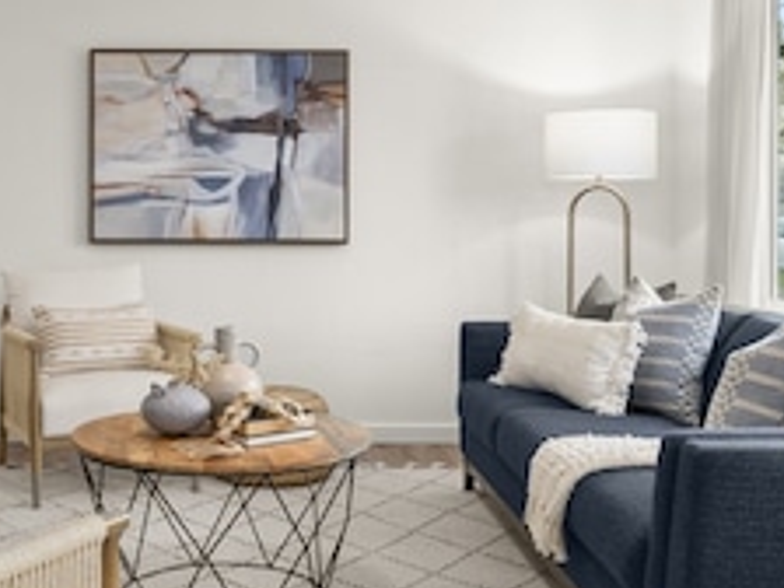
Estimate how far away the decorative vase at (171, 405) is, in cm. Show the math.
Edges: (138, 409), (212, 409)
Physical size ≈ 21.7 cm
Size in the image = 212 - 138 = 74 px
Focal length ≈ 1100 px
Depth = focal length × physical size / size in the image = 1100 × 21.7 / 74 = 322.6 cm
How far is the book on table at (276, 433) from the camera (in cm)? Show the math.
Edges: (244, 436), (317, 431)
Physical size ≈ 21.5 cm
Size in the image = √((317 - 244)² + (436 - 431)²) = 73 px
Depth = focal length × physical size / size in the image = 1100 × 21.5 / 73 = 324.0 cm
